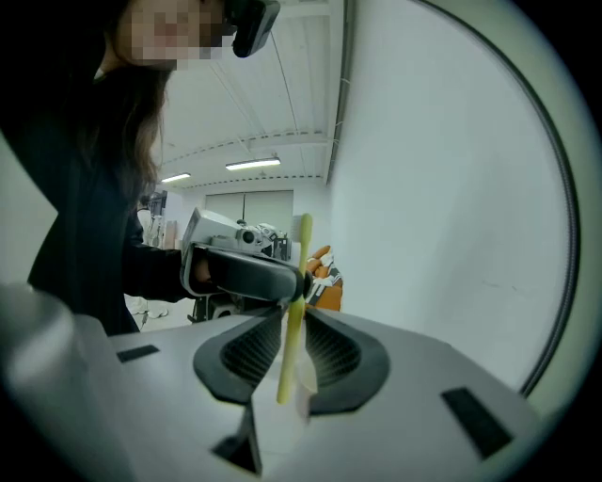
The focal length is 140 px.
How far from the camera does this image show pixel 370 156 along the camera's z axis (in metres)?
0.792

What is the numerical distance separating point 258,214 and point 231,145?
2069 millimetres

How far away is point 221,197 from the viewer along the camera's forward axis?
4.142 m

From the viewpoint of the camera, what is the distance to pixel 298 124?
180.3 cm

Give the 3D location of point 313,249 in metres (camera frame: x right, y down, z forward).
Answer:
(0.491, 0.310, 3.782)

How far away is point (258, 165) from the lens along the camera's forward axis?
243.3cm

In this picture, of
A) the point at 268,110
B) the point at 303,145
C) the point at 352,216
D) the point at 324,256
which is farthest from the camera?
the point at 324,256

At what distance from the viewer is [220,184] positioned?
406.2 cm

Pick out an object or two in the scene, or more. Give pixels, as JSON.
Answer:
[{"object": "toothbrush", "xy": [293, 330]}]

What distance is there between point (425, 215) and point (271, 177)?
3.968 metres

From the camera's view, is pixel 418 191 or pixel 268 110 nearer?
pixel 418 191

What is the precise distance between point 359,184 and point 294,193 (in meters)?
2.932

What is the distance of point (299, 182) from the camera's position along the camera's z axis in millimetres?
3806

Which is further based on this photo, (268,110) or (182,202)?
(182,202)

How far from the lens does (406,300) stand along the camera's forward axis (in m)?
0.409

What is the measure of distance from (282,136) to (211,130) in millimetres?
1223

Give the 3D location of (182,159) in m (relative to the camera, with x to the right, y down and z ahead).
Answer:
(-2.557, -1.796, 2.463)

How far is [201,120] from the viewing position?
5.048 ft
